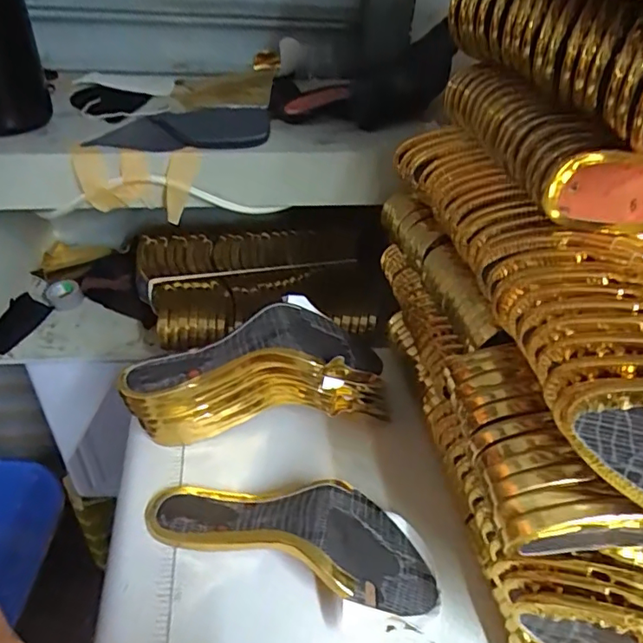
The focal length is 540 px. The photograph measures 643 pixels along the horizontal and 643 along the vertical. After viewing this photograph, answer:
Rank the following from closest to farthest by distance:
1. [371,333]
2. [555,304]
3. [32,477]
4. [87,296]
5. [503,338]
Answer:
1. [555,304]
2. [503,338]
3. [371,333]
4. [87,296]
5. [32,477]

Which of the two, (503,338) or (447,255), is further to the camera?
(447,255)

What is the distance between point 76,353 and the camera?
71.5cm

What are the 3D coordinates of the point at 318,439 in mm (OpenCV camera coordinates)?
(-3, 123, 564)

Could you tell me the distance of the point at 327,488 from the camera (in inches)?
17.91

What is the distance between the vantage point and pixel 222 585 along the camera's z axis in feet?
1.445

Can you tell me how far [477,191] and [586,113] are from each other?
0.397 feet

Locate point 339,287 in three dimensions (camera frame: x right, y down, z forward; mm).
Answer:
(26, -49, 781)

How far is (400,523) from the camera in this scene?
46.8cm

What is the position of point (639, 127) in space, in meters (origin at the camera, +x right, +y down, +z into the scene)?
(0.154, -0.093, 0.261)

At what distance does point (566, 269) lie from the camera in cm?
31.5

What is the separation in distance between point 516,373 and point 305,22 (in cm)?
58.2

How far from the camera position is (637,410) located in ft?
0.792

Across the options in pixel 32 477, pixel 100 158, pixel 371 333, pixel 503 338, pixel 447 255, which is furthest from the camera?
pixel 32 477

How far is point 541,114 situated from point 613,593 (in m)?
0.293

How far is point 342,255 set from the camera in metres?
0.775

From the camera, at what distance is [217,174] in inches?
22.08

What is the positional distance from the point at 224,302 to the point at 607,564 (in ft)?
1.691

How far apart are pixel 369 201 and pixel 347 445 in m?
0.260

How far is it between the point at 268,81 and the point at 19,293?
47.2 cm

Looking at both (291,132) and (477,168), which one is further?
(291,132)

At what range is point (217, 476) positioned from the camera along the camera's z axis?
20.07 inches
